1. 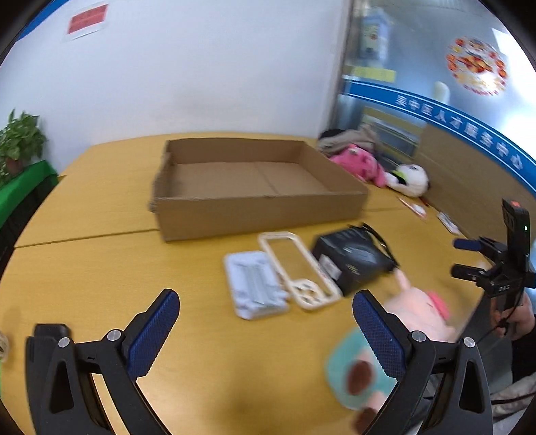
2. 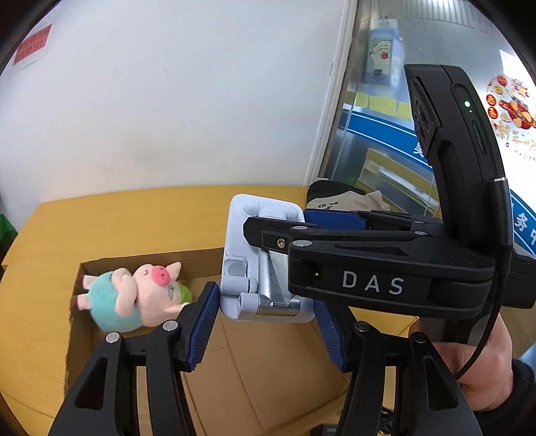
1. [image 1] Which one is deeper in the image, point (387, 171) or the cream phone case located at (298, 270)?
Point (387, 171)
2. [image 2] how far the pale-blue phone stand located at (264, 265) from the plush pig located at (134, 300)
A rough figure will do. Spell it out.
Nine inches
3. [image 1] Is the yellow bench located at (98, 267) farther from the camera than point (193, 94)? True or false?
False
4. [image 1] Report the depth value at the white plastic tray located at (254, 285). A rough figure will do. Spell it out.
Ten inches
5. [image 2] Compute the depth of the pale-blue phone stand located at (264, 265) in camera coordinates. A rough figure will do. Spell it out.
Five inches
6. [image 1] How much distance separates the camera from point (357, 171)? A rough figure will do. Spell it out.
Twenty-six inches
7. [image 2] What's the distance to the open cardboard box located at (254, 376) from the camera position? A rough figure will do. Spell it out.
Eleven inches
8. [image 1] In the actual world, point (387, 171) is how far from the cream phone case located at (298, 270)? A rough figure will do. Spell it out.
Thirty-five inches
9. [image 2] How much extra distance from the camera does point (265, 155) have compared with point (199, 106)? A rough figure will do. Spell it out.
Nine inches
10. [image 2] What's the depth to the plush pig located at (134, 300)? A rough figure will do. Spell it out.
Ten inches
